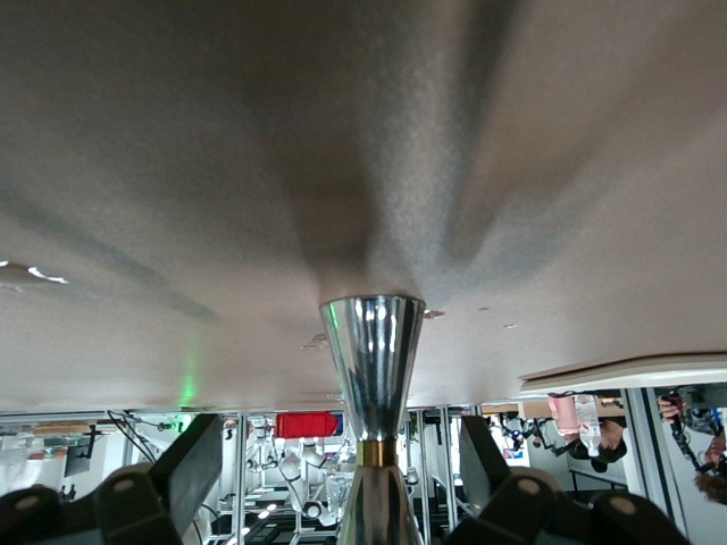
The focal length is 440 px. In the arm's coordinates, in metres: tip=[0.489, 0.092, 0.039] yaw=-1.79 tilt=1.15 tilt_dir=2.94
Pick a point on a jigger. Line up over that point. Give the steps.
Jigger: pixel (373, 365)
Where the gripper would land: (334, 316)
Gap right in the image ≈ 0.014 m
Gap up in the image ≈ 0.020 m (as if seen from straight overhead; perspective puts the point's pixel below the landing spot)
Image right, in the arm's axes = (cos(yaw), sin(yaw)) = (cos(-1.79), sin(-1.79)) = (-0.217, -0.976)
Image up, in the arm's axes = (-sin(yaw), cos(yaw)) = (0.976, -0.217)
Move = gap right × image right + gap up × image up = 0.014 × (-0.217, -0.976) + 0.020 × (0.976, -0.217) = (0.016, -0.018) m
Goal = tip + move = (0.489, 0.092) + (0.016, -0.018) = (0.505, 0.074) m
Length of the move = √(0.016² + (-0.018)²) = 0.024 m
Lined up before the move (within 0.02 m)? 0.024 ≥ 0.02, so no
